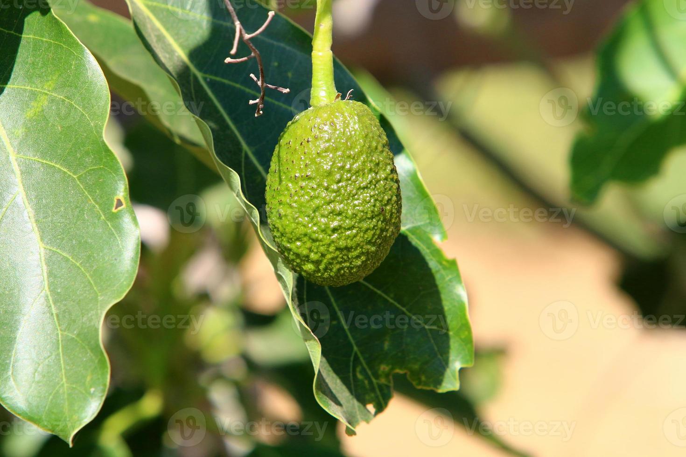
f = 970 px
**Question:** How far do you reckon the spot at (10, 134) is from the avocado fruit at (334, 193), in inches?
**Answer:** about 6.1 in

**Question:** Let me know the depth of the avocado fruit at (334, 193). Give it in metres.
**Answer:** about 0.443 m

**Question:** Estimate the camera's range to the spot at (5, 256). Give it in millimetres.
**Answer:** about 447 mm

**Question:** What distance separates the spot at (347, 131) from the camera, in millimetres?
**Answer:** about 443 mm

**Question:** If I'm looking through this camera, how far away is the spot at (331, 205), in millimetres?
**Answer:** about 443 mm

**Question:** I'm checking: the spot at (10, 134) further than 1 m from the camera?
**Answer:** no

